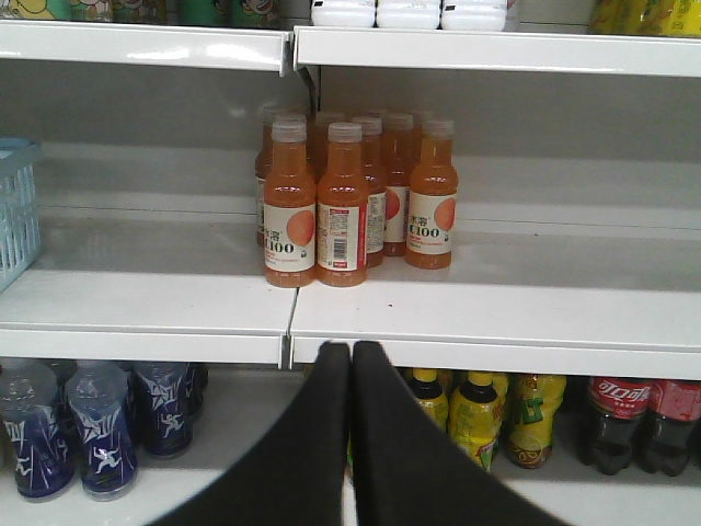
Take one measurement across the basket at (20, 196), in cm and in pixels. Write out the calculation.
Actual size ≈ 16.8 cm
Edges: (20, 138), (20, 273)
Apparent size = 273 - 138 = 135 px
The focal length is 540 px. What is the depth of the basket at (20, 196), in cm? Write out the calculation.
Depth = focal length * actual size / apparent size = 540 * 16.8 / 135 = 67.2 cm
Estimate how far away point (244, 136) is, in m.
0.84
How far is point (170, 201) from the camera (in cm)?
86.9
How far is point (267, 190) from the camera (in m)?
0.64
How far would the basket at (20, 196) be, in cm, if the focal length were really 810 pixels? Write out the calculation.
Depth = focal length * actual size / apparent size = 810 * 16.8 / 135 = 100.8 cm
